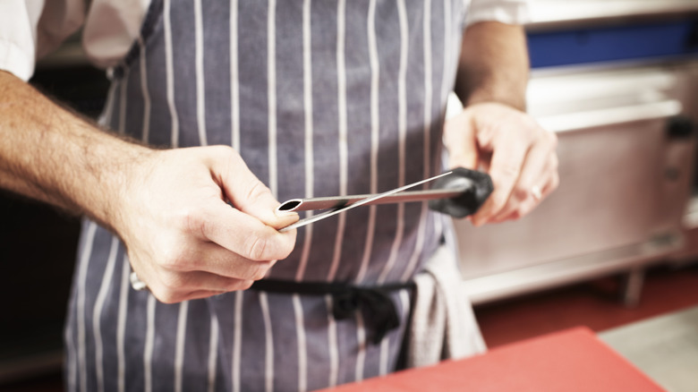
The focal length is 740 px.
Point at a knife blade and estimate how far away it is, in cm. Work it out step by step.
Location: (353, 205)
Opposite edges: (279, 230), (451, 171)
Span in pixels = √((451 − 279)² + (230 − 171)²) = 182 px
Actual span ≈ 14.0 cm
Depth = focal length × actual span ÷ span in pixels = 740 × 14.0 ÷ 182 = 56.9 cm
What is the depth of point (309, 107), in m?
0.75
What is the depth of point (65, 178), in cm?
62.5
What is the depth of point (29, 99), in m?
0.64
